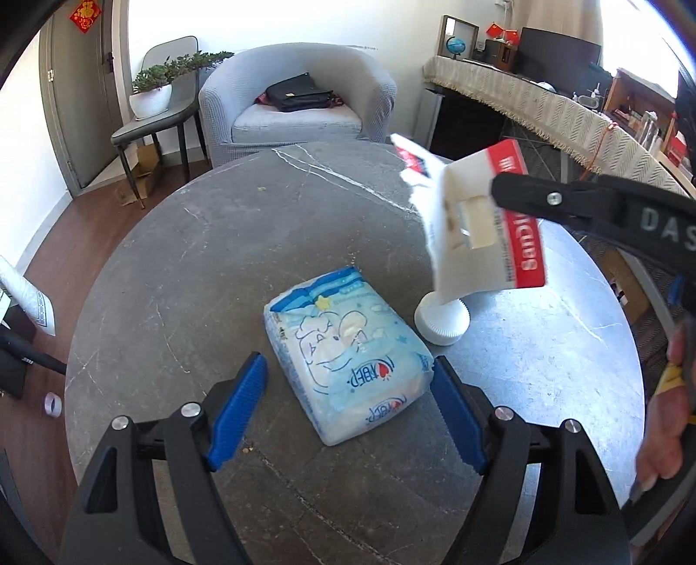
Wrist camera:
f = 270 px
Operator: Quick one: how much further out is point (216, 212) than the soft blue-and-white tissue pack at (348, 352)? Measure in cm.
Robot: 8.3
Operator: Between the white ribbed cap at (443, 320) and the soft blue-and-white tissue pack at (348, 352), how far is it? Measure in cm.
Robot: 5.7
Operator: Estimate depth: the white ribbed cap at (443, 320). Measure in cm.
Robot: 13.3
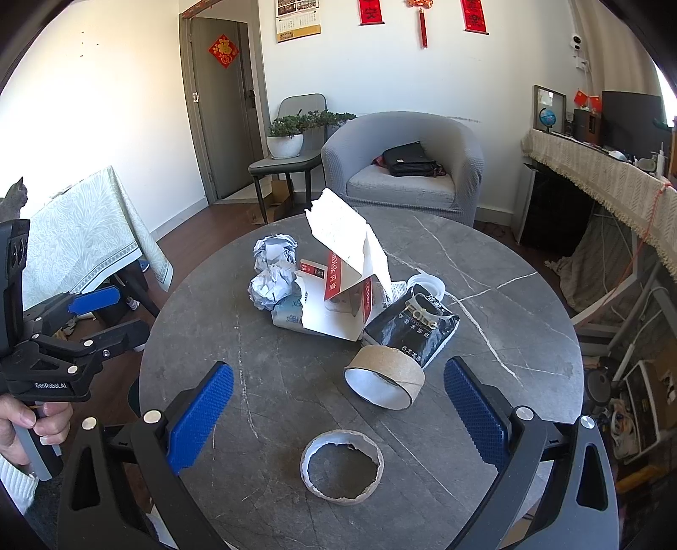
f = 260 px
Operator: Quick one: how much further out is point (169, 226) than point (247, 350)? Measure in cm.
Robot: 163.1
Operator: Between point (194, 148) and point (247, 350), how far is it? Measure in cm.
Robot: 244.2
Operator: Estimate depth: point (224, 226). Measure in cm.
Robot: 176.0
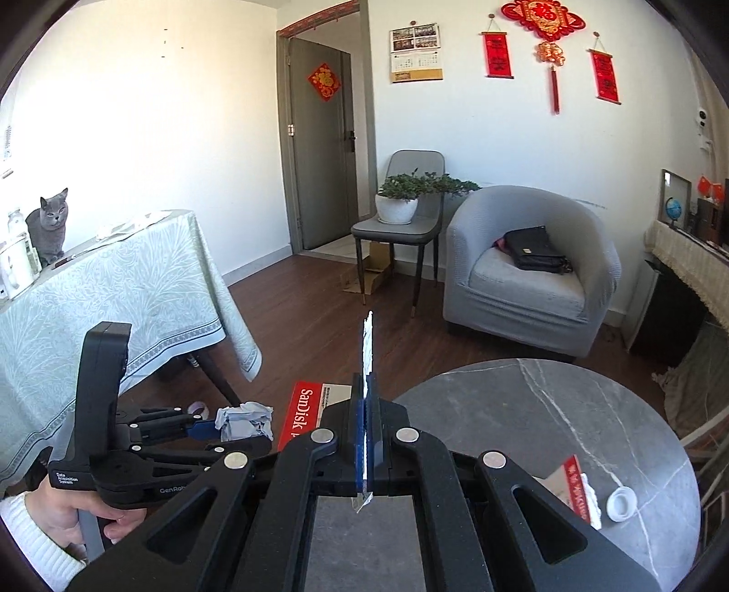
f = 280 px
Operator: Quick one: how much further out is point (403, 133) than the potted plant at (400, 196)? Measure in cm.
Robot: 22.0
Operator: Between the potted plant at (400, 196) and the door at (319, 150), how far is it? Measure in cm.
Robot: 145.5
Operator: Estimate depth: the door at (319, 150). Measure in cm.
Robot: 220.3
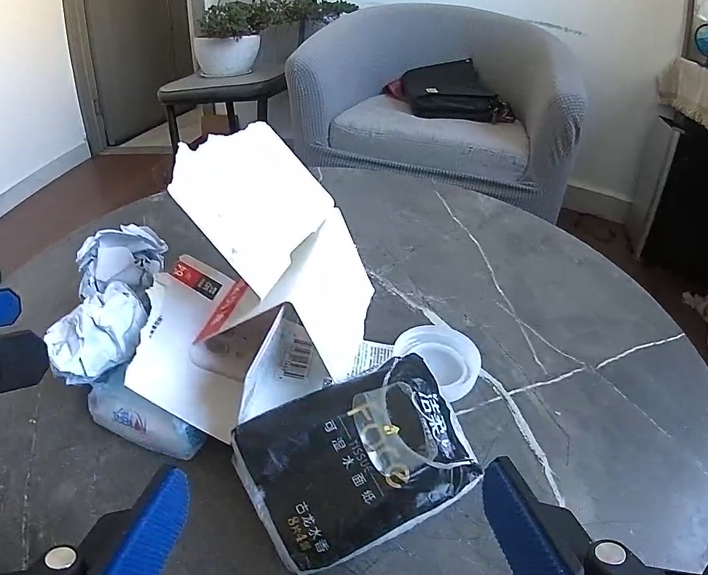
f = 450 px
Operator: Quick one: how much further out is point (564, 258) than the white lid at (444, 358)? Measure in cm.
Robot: 8.7
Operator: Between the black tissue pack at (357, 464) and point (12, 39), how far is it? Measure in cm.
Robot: 235.3
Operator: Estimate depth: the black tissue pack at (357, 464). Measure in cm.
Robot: 13.0
